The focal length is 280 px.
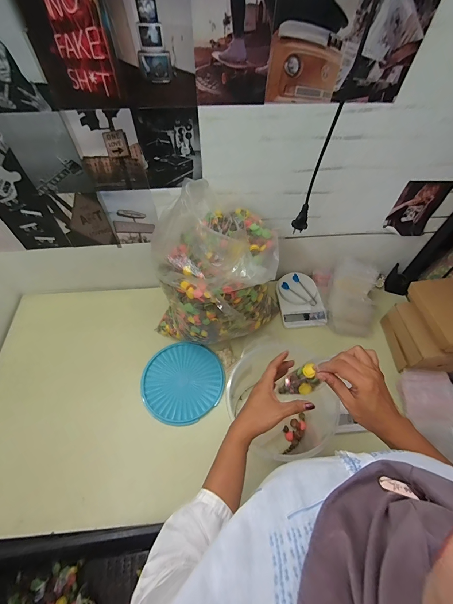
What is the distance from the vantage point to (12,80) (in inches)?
17.31

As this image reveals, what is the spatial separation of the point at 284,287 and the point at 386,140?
0.428m

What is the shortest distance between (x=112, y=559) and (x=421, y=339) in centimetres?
97.6

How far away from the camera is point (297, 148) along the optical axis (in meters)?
0.573

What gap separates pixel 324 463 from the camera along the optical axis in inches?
12.34

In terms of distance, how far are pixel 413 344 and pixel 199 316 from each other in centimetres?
52.9

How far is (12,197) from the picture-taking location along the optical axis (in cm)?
60.5

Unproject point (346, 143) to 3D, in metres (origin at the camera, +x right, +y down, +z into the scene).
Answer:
(0.244, -0.321, 0.570)

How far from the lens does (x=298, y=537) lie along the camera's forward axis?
231 mm

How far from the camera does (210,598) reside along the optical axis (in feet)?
0.642

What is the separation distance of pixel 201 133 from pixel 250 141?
9.8cm

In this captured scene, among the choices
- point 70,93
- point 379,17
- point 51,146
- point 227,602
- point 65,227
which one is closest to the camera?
point 227,602

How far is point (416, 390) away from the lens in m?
0.685

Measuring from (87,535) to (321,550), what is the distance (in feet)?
1.929

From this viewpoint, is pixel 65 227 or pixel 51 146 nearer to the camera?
pixel 51 146

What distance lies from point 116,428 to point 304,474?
0.610m

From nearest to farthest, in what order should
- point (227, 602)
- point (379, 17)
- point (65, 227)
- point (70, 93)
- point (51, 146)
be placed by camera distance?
point (227, 602), point (379, 17), point (70, 93), point (51, 146), point (65, 227)

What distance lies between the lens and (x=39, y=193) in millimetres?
602

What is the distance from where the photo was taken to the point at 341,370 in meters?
0.401

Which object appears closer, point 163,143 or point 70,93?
point 70,93

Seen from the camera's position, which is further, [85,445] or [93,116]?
[85,445]

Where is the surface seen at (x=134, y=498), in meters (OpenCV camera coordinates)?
(-0.211, 0.451, 0.645)

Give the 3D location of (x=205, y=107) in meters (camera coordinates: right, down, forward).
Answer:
(-0.038, -0.343, 0.495)
